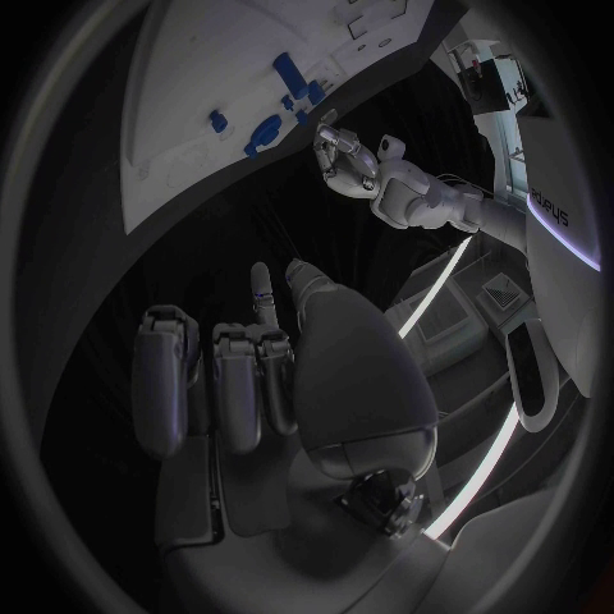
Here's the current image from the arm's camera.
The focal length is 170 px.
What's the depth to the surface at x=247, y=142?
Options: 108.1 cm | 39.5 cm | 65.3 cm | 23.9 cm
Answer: 23.9 cm
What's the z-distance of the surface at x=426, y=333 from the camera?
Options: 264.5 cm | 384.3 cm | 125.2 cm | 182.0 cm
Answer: 182.0 cm
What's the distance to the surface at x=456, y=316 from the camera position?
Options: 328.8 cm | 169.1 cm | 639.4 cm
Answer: 169.1 cm
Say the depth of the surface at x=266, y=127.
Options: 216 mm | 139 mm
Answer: 216 mm
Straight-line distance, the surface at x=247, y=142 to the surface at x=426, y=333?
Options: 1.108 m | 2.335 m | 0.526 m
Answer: 2.335 m
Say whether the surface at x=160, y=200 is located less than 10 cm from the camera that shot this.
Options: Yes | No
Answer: No
